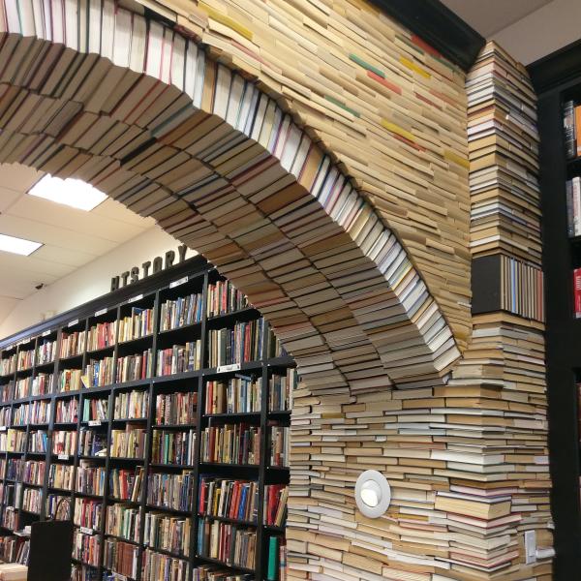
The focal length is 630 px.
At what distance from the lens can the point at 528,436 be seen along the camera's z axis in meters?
2.28

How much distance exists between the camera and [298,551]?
246 cm

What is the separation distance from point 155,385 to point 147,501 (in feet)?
2.78

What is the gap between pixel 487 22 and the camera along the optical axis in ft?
10.6

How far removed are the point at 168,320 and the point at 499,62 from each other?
3026 mm

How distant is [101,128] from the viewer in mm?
1637

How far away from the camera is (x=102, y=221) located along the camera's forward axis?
5.93 meters

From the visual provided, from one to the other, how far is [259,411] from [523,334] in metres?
1.80

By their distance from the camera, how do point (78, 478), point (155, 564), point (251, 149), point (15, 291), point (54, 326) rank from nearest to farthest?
point (251, 149), point (155, 564), point (78, 478), point (54, 326), point (15, 291)

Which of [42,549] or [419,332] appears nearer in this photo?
[419,332]

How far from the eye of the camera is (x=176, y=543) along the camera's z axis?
166 inches

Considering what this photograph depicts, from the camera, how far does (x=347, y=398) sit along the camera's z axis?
2.45 metres

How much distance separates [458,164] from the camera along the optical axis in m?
2.40

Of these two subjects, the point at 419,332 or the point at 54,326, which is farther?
the point at 54,326

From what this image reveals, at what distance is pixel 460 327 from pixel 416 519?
0.68 metres

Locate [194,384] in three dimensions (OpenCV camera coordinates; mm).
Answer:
(-729, 715, 4738)

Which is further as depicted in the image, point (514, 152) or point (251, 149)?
point (514, 152)

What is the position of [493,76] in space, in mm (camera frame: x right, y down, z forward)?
(798, -844, 2463)

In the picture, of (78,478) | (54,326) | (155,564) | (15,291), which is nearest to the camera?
(155,564)

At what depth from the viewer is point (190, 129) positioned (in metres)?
1.64

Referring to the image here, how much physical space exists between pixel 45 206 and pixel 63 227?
49 centimetres

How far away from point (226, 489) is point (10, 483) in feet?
16.0

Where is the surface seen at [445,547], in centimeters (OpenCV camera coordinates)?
(51, 85, 206)
